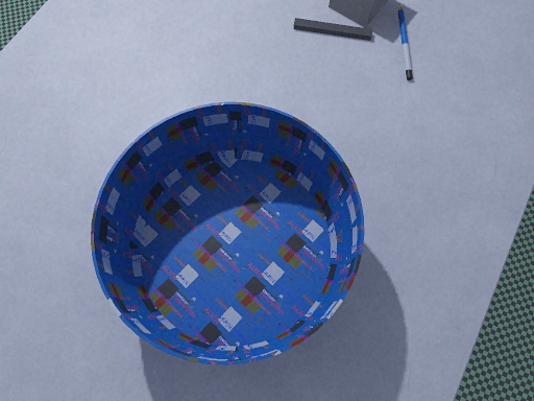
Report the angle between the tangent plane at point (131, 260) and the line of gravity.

14 degrees

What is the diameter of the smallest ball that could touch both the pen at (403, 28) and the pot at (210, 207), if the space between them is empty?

179 mm

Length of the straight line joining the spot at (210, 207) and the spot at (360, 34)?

281 mm

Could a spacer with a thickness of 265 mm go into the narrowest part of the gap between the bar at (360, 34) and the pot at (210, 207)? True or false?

false

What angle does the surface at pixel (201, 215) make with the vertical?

90 degrees

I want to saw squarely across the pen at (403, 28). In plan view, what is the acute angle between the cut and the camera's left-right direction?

0 degrees

